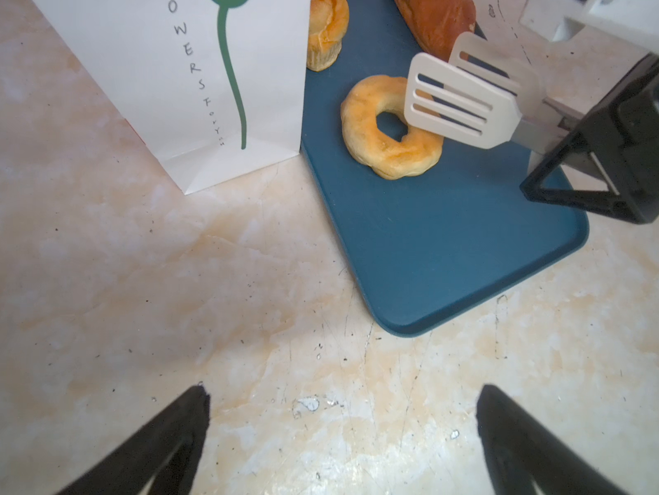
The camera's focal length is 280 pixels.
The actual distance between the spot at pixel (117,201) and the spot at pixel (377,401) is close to 26.6 cm.
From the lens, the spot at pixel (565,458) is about 6.0 cm away.
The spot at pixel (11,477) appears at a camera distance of 19.0 cm.
